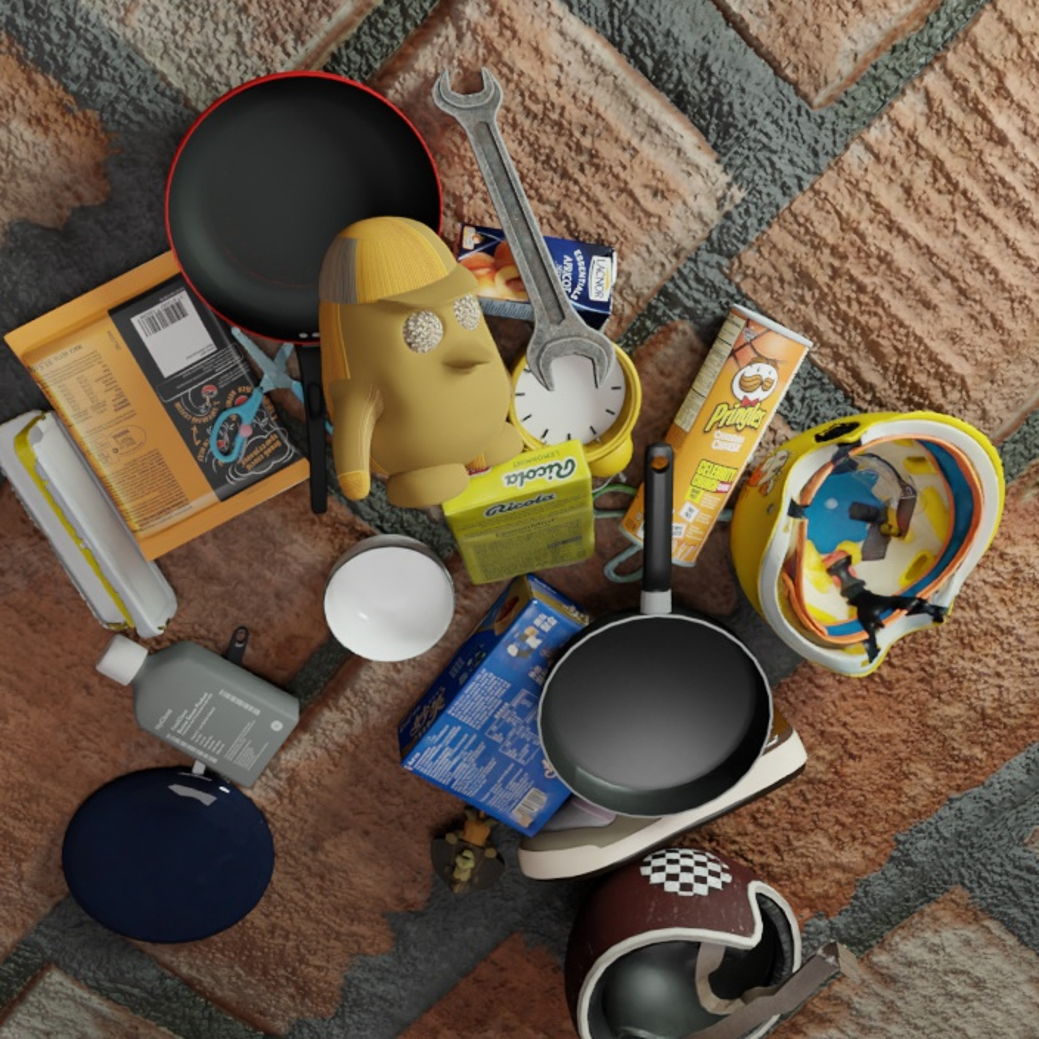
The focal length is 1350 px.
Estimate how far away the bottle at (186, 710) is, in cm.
120.5
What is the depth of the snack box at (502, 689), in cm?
125.1
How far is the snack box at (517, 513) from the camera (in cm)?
114.0
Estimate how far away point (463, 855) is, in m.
1.280
